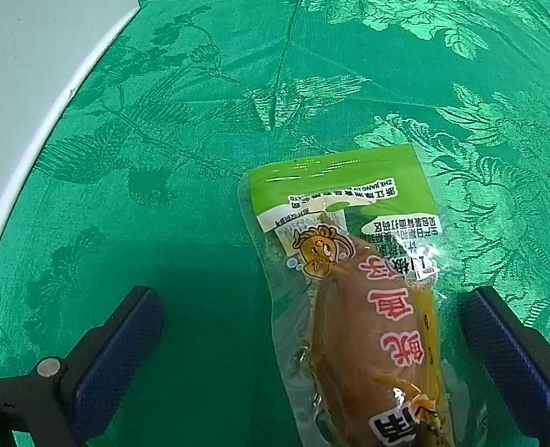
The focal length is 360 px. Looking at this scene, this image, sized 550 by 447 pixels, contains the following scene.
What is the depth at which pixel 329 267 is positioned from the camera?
0.10 metres

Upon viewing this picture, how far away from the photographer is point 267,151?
0.15m

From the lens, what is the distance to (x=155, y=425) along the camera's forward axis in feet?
0.32

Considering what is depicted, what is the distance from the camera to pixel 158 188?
143mm

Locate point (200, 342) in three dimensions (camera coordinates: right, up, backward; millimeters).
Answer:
(-25, -39, -110)

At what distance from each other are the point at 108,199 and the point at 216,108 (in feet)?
0.22

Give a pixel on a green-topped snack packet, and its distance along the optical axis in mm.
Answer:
(364, 311), 85 mm

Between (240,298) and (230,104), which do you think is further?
(230,104)

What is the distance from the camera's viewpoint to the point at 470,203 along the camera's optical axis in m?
0.13

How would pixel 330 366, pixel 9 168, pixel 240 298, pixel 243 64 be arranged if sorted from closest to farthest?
1. pixel 330 366
2. pixel 240 298
3. pixel 9 168
4. pixel 243 64

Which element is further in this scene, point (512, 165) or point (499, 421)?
point (512, 165)

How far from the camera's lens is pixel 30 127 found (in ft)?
0.50

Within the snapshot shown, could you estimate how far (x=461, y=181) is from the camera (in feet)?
0.43

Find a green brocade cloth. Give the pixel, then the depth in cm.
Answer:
(364,52), 18.2 cm

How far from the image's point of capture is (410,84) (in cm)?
16.5

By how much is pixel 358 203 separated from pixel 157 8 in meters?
0.24

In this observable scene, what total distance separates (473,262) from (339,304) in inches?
2.39

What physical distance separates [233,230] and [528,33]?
264 mm

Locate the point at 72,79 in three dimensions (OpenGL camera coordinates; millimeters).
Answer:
(-128, 84, -182)
